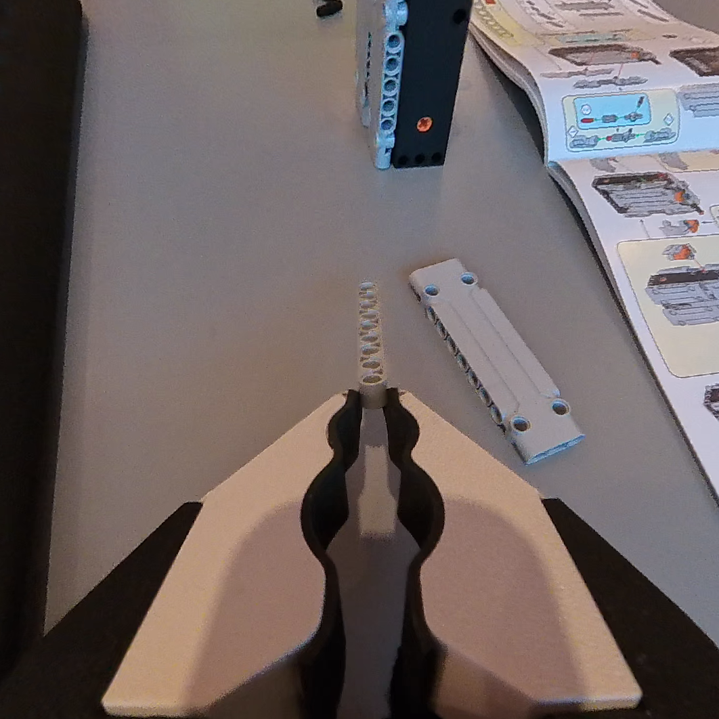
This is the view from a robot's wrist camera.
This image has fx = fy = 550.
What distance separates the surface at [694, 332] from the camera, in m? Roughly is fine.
0.21

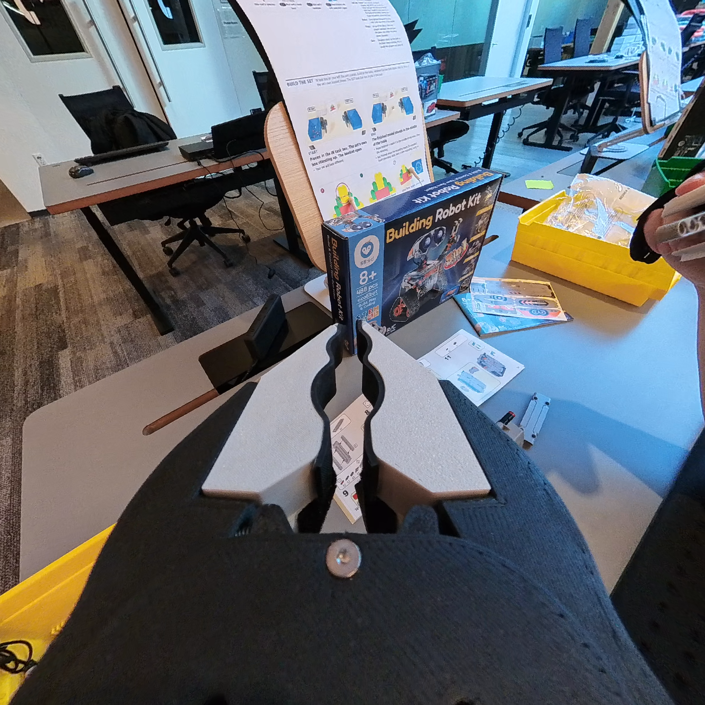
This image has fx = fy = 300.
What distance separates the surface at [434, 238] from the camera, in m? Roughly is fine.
0.47

